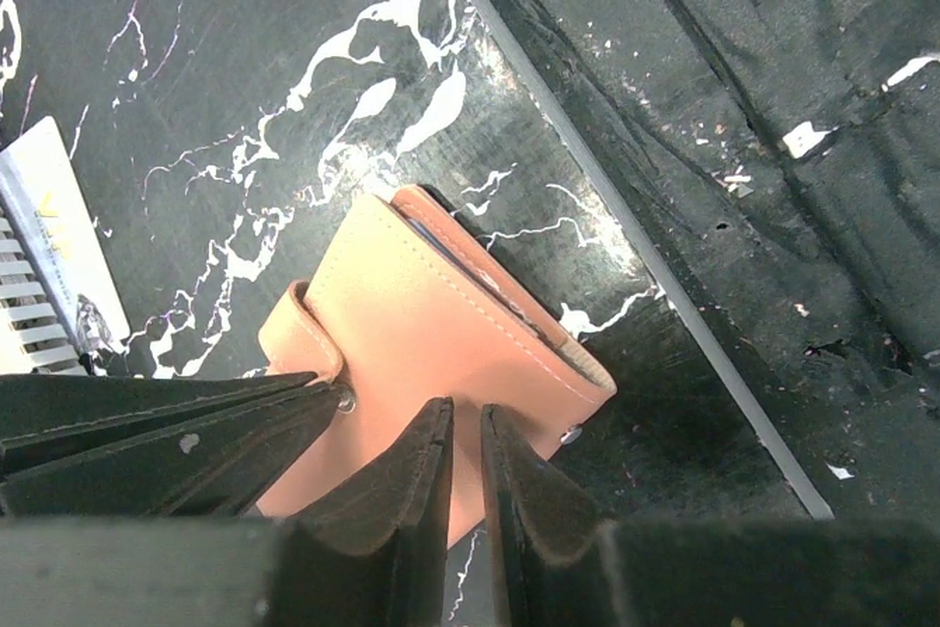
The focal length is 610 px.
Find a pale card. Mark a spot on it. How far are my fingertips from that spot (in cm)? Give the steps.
Where the fingertips would meet: pixel (463, 414), depth ≈ 14.9 cm
Pale card: pixel (56, 232), depth ≈ 23.6 cm
Ahead = object depth - fingertip depth = 23.6 - 14.9 = 8.7 cm
Right of the fingertips ≈ -16.1 cm
Down from the fingertips ≈ -6.1 cm
Total distance = √(ahead² + right² + down²) = √(8.7² + (-16.1)² + (-6.1)²) = 19.3 cm
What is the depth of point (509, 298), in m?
0.15
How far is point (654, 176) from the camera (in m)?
0.14
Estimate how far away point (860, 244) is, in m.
0.12
